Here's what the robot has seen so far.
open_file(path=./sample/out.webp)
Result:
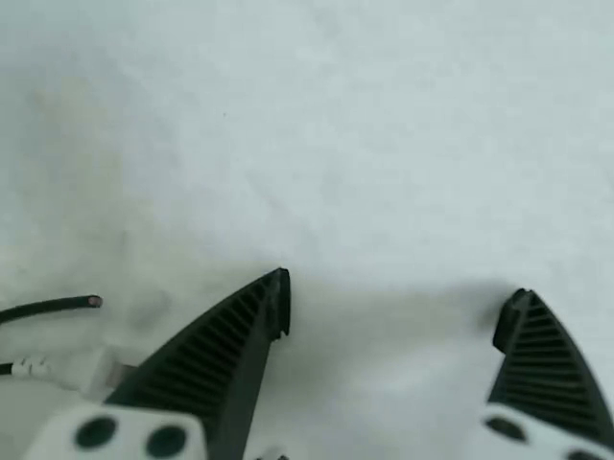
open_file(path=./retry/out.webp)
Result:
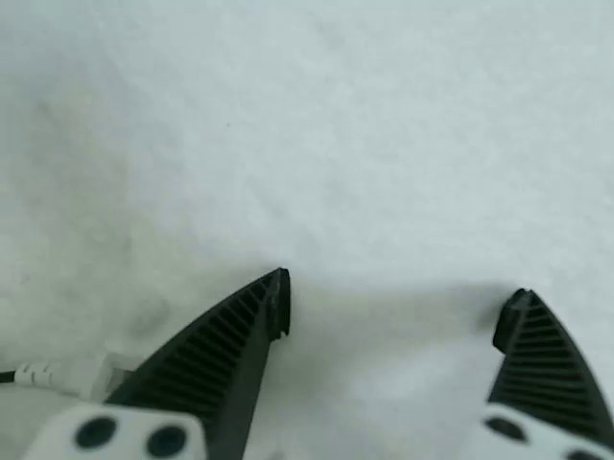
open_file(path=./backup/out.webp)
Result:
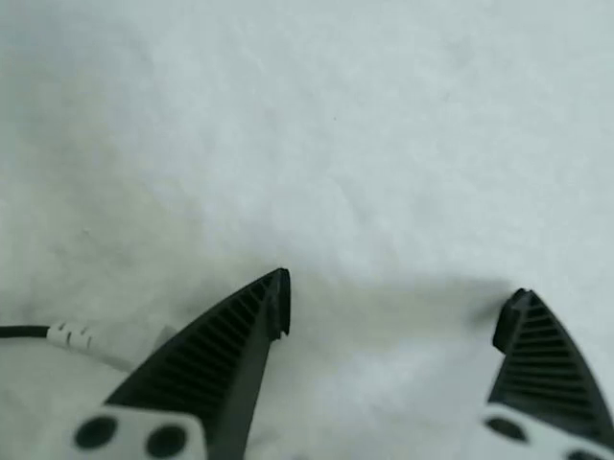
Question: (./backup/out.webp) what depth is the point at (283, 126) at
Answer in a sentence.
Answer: The estimated depth of the point at (283, 126) from the camera is 0.124 meters.

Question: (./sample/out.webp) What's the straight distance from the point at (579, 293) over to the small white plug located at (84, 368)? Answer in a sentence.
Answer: The segment joining the point at (579, 293) and the small white plug located at (84, 368) has a length of 0.138 meters.

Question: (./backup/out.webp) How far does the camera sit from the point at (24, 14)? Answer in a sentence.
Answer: By my estimate, the point at (24, 14) is 0.124 meters from the camera.

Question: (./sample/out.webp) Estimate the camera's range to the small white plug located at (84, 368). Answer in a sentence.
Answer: The small white plug located at (84, 368) appears at a camera distance of 0.120 meters.

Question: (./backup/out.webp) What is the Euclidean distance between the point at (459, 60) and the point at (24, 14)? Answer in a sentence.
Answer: The segment joining the point at (459, 60) and the point at (24, 14) has a length of 0.124 meters.

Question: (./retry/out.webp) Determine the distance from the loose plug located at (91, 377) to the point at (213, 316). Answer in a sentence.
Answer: The distance from the loose plug located at (91, 377) to the point at (213, 316) is 0.045 meters.

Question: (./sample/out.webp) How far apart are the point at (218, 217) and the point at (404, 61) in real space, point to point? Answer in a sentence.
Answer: The point at (218, 217) and the point at (404, 61) sit about 0.065 meters from each other.

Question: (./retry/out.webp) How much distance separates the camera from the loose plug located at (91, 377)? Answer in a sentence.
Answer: The distance between the lens and the loose plug located at (91, 377) is 0.119 meters.

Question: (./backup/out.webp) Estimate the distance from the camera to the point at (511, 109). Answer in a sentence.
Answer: The depth of the point at (511, 109) is 0.120 meters.

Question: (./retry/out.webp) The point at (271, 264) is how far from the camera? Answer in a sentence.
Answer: From where the picture was taken, the point at (271, 264) is about 0.126 meters away.

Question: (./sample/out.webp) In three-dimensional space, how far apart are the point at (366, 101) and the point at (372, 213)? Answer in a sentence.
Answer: The point at (366, 101) and the point at (372, 213) sit about 0.030 meters from each other.

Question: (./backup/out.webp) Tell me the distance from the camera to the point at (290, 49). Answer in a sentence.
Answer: The image puts the point at (290, 49) at a depth of 0.120 meters.

